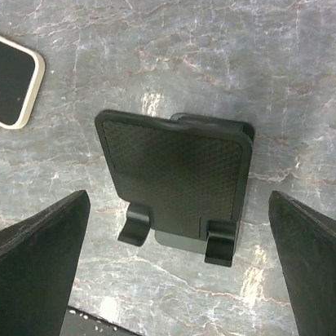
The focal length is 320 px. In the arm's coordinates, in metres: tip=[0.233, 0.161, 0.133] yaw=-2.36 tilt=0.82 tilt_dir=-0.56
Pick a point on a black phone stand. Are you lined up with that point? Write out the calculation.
Black phone stand: at (175, 174)
Spot straight below the gripper: (181, 195)
Gap right in the picture ≈ -0.001 m
Gap up in the picture ≈ 0.011 m
Picture right, in the arm's axes = (cos(yaw), sin(yaw)) = (cos(-2.36), sin(-2.36)) = (-0.710, -0.704)
Picture up, in the arm's axes = (-sin(yaw), cos(yaw)) = (0.704, -0.710)
Move = gap right * picture right + gap up * picture up = -0.001 * (-0.710, -0.704) + 0.011 * (0.704, -0.710) = (0.008, -0.007) m
Goal = tip + move = (0.233, 0.161) + (0.008, -0.007) = (0.241, 0.154) m
Distance to move = sqrt(0.008^2 + (-0.007)^2) = 0.011 m
Lined up (within 0.02 m)? 0.011 < 0.02, so yes
